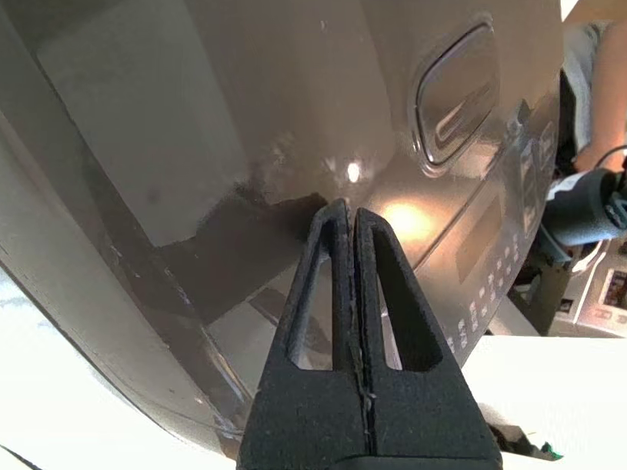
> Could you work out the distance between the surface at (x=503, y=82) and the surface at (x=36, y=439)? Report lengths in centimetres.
approx. 29 cm
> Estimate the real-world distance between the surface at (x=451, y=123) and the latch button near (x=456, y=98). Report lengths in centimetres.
approx. 1 cm
